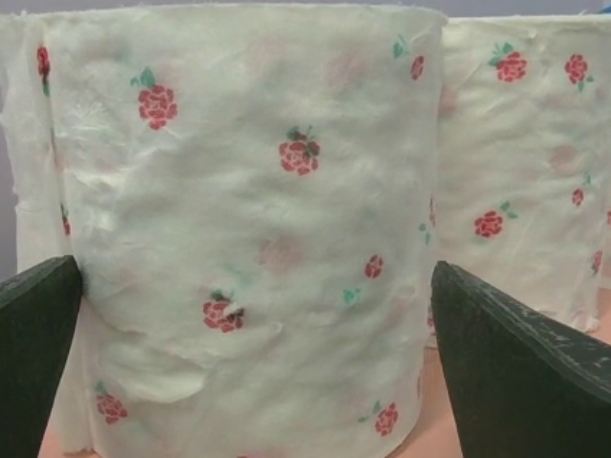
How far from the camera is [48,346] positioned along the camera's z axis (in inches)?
5.08

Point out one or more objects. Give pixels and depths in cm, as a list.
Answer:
- dotted roll [245, 241]: 12.8 cm

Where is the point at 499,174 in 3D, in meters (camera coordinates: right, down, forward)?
(0.063, -0.018, 0.205)

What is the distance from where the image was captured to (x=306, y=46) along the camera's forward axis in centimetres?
11.8

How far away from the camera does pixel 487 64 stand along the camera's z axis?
193mm

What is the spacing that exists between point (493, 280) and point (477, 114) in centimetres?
5.8

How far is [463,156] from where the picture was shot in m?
0.204

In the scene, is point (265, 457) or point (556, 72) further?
point (556, 72)

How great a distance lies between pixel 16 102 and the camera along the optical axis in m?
0.137

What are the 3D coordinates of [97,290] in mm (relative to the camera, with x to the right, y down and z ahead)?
(-46, 13, 136)

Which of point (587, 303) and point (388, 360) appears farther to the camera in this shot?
point (587, 303)

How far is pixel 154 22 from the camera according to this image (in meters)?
0.114

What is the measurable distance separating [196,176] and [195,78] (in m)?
0.019

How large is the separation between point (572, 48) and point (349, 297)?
118 mm

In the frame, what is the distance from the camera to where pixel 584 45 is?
0.198 m

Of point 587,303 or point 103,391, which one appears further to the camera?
point 587,303

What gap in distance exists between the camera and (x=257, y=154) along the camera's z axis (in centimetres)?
12.2

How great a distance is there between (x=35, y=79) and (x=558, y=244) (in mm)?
174
